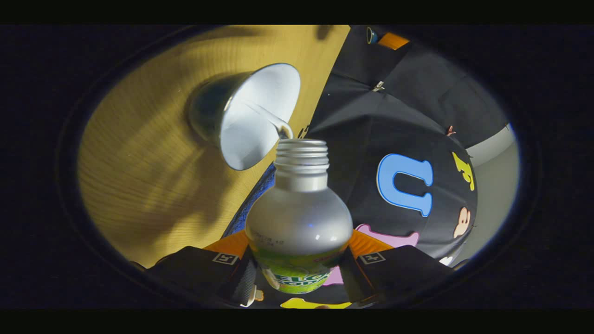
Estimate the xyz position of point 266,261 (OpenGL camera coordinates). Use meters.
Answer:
(-0.021, -0.069, -0.078)

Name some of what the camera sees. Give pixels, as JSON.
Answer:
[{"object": "teacup", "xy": [241, 115]}, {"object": "water bottle", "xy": [300, 223]}]

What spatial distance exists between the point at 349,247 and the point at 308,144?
0.276ft

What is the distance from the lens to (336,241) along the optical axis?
7.4 cm

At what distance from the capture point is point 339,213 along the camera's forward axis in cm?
7.9

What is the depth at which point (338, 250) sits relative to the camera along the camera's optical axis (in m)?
0.077

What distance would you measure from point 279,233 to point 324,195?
0.115 feet

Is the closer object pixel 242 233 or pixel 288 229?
pixel 288 229

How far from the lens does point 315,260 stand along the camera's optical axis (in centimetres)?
7.2

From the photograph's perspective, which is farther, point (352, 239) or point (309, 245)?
point (352, 239)

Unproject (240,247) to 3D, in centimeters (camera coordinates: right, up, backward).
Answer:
(-4.1, -6.2, -8.5)

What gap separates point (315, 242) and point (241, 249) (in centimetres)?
5.4

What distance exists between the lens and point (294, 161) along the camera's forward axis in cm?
7.8

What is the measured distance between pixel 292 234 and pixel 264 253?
0.096 ft

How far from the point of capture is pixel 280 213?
74 millimetres

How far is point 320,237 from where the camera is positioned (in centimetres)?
7.0

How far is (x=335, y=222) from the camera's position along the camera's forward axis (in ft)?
0.247

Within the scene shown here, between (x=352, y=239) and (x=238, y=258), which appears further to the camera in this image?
(x=352, y=239)
